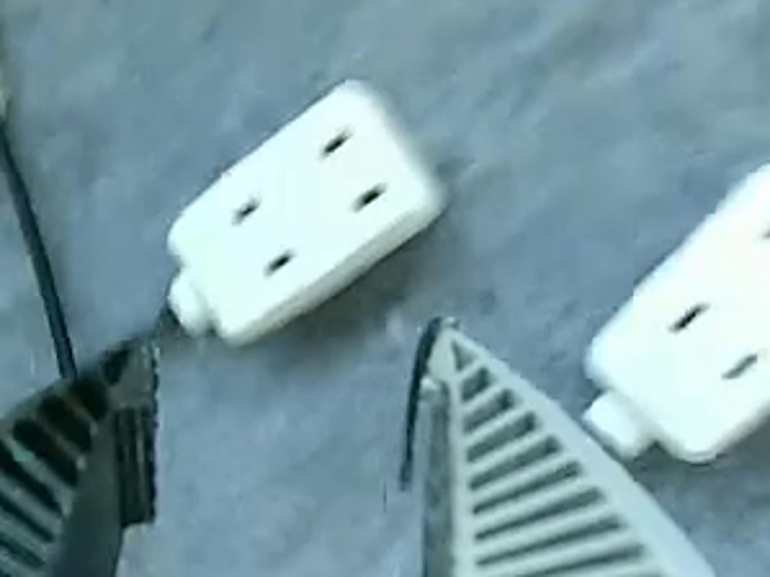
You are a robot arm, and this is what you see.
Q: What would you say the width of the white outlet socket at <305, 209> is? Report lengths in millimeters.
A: 32 millimeters.
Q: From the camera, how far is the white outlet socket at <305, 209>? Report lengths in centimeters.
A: 22.4 centimeters.
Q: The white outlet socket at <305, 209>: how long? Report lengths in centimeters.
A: 6.0 centimeters.
